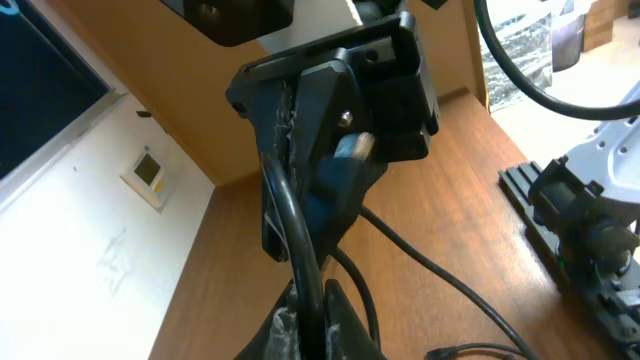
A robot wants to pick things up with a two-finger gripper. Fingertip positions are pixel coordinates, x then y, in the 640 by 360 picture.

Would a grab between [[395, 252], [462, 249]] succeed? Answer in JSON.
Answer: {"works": true}

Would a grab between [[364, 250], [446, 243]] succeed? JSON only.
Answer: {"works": false, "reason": "misses"}

